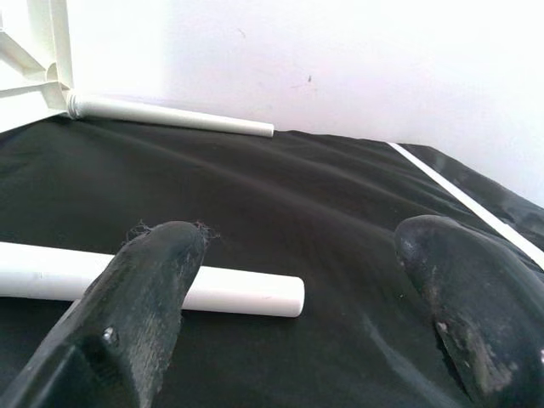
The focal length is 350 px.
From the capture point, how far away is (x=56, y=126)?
539 millimetres

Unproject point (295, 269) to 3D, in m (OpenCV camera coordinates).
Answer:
(0.020, 0.060, 0.298)

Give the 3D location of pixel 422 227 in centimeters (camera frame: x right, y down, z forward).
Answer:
(3.9, 0.7, 8.8)

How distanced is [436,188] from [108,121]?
0.566 metres

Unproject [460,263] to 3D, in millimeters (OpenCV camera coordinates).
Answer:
(40, 13, 72)

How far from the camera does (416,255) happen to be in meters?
0.085

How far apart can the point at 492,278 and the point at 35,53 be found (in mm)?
626

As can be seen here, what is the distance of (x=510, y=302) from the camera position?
0.062 metres

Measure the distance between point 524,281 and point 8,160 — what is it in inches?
19.51

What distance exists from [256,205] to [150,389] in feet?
1.063

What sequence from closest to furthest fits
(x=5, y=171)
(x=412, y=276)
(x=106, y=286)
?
(x=106, y=286), (x=412, y=276), (x=5, y=171)

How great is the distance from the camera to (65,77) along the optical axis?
58.5 centimetres

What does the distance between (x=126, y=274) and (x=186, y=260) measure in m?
0.018

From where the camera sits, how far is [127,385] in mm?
60

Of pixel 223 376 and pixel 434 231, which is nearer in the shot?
pixel 434 231

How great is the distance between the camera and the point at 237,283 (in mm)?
230

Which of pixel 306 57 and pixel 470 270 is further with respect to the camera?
pixel 306 57

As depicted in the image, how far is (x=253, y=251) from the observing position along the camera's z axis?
31.5 cm

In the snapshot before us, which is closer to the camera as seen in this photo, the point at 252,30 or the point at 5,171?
the point at 5,171

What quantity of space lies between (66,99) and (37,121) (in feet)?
0.238

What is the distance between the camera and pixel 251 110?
0.751m

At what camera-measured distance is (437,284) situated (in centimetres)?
7.6

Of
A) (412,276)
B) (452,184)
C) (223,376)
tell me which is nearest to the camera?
(412,276)
